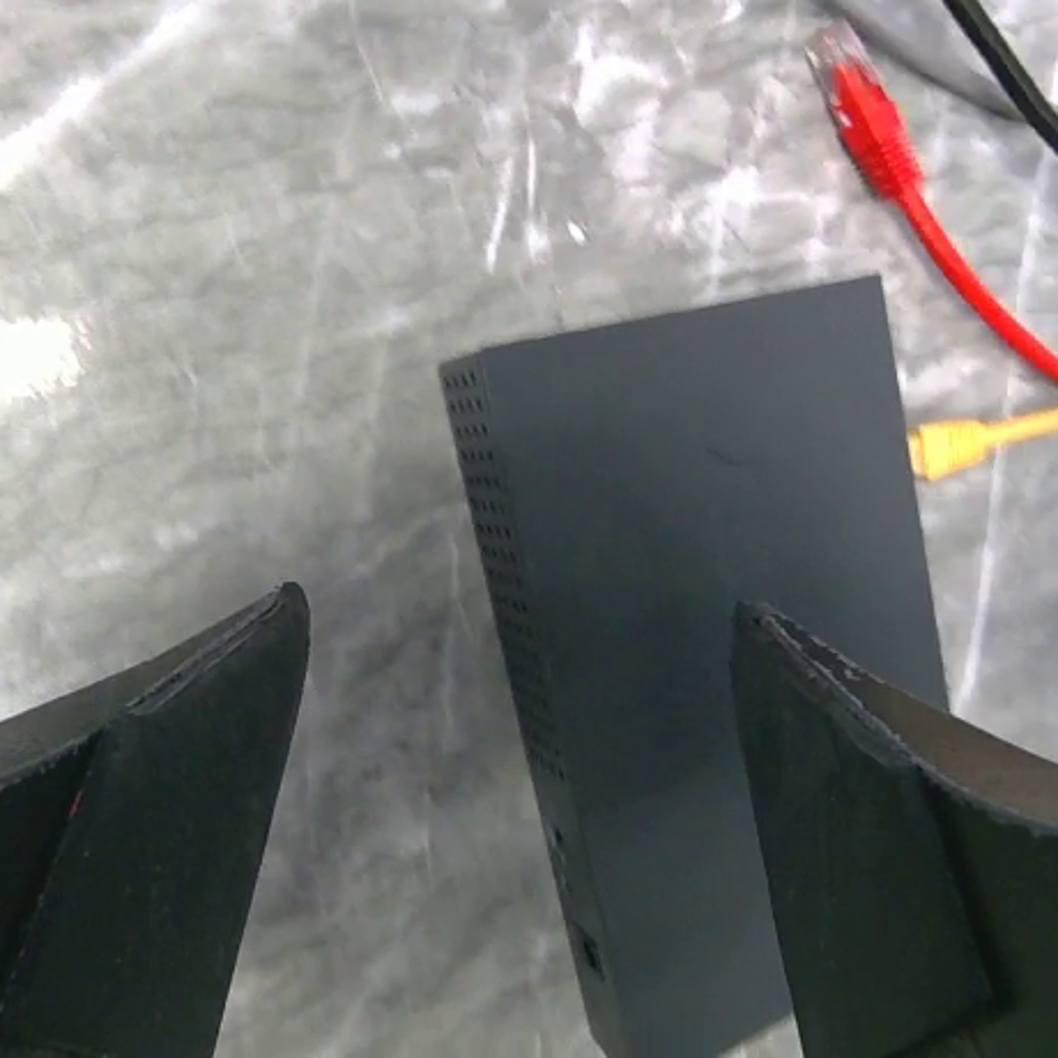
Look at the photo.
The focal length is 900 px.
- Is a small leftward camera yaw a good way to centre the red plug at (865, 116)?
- no
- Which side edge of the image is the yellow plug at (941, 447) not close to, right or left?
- left
